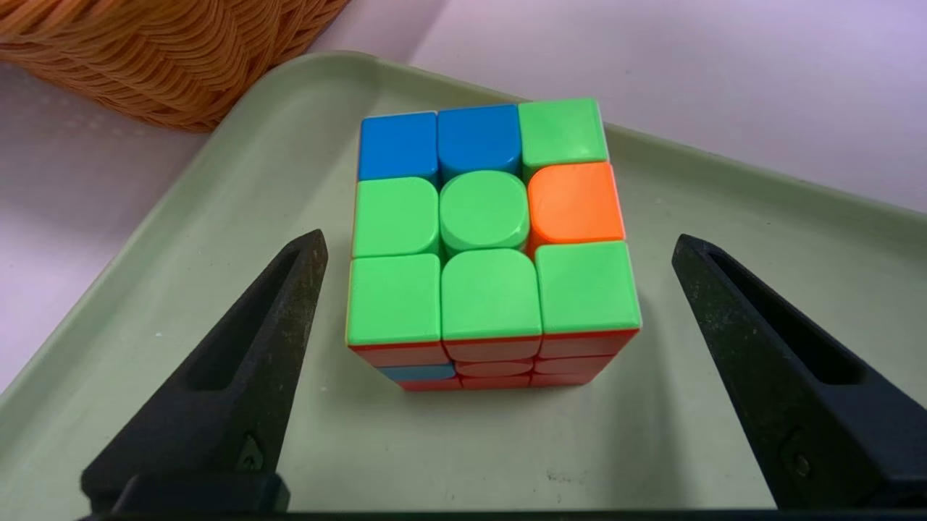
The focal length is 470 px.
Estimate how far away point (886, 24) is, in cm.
18.3
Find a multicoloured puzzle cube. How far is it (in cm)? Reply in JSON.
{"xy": [481, 216], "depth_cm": 9.6}
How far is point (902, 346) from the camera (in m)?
0.133
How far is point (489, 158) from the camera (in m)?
0.102
